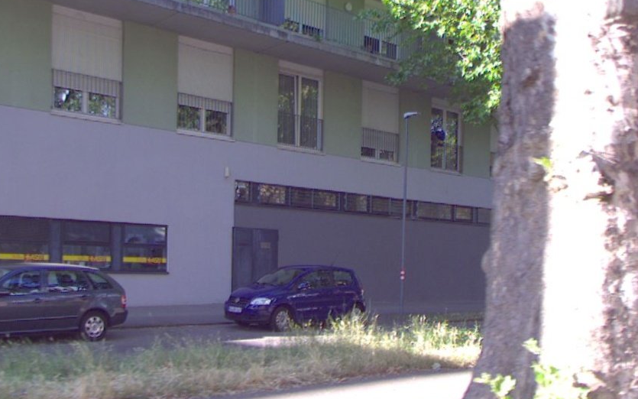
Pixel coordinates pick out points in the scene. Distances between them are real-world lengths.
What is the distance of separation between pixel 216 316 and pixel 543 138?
15370 mm

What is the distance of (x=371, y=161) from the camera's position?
1097 inches

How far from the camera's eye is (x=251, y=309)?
17.1 m

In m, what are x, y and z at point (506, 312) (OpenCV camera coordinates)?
(1.01, 0.58, 4.06)

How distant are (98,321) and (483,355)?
11.8 metres

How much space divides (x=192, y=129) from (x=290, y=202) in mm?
4178

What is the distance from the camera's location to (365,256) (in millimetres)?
27440

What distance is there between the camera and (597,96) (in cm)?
387

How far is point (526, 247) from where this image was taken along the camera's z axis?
13.1 feet

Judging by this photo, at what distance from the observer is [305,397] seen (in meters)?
7.26

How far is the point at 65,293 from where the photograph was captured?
46.4 ft

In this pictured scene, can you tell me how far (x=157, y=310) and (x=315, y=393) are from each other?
521 inches

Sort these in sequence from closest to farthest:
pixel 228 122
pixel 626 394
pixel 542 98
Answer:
pixel 542 98, pixel 626 394, pixel 228 122

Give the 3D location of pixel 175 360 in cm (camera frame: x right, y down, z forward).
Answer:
(-170, 184, 885)

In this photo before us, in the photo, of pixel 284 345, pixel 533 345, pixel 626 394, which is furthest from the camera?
pixel 284 345

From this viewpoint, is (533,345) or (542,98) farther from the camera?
(542,98)

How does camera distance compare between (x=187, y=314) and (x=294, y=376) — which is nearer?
(x=294, y=376)

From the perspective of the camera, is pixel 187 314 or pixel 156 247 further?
pixel 156 247

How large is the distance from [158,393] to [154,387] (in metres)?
0.26

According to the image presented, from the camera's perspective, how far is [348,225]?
26970 mm

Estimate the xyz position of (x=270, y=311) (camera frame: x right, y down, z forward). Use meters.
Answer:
(-1.11, 2.45, 17.09)

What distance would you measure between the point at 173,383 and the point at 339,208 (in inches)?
767

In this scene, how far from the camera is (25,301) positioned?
534 inches
